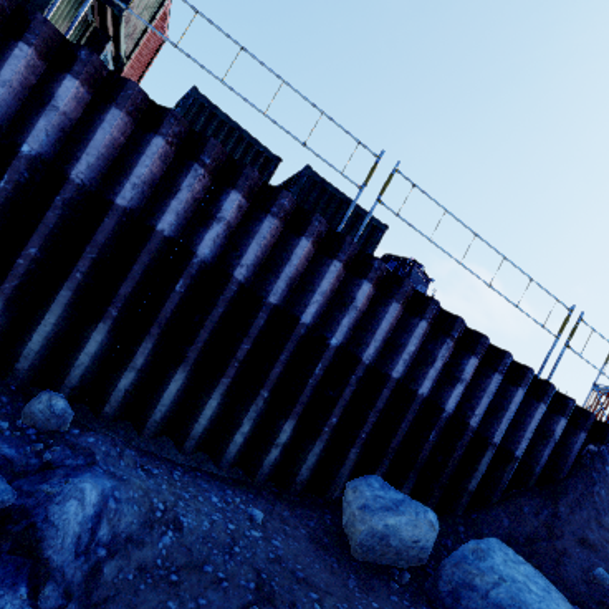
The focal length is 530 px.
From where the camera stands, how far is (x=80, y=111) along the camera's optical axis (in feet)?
19.5

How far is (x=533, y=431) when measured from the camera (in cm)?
795

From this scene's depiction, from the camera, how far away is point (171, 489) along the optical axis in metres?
5.20

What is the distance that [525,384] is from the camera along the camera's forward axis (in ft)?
25.6

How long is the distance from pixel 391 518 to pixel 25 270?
4.70m

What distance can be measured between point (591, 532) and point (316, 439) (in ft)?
13.6

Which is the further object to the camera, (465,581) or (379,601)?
(465,581)

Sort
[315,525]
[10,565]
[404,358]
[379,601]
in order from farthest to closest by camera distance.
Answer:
[404,358] → [315,525] → [379,601] → [10,565]

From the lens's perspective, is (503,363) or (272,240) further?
(503,363)

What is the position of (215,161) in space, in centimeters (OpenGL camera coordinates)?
(-102, 162, -637)

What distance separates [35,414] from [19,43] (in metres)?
3.71

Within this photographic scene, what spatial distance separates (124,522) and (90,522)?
31 cm

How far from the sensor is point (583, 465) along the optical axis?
8025mm

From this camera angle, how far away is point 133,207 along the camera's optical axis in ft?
19.9

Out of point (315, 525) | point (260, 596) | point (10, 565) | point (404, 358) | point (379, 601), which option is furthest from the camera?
point (404, 358)

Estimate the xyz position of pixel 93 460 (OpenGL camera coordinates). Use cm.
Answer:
(-194, -146, -476)

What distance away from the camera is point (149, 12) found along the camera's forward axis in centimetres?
1279

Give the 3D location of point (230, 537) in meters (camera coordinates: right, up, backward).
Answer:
(-0.72, -2.28, -4.96)

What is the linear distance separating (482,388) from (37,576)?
19.9 ft

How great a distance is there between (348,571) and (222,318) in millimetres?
3171

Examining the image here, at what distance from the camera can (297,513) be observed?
20.0ft

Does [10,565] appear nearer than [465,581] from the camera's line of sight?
Yes

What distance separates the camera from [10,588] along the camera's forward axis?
11.5 ft
